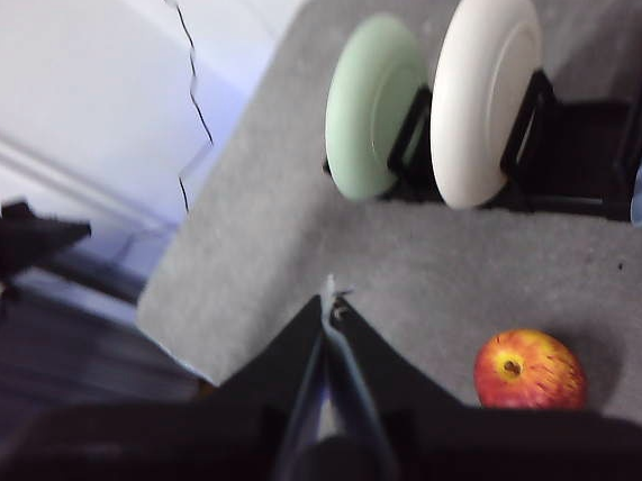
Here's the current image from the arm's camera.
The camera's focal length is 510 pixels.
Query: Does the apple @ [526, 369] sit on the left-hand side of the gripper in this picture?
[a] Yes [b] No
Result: b
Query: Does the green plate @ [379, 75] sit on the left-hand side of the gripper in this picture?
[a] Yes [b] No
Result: b
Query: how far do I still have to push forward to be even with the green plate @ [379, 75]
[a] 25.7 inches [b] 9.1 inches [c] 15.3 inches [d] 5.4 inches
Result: c
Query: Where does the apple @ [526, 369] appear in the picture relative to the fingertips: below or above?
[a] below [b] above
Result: a
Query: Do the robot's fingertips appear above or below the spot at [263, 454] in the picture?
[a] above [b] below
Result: a
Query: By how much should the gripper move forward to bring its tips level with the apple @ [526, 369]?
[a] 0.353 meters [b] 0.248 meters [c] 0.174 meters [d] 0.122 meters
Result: c
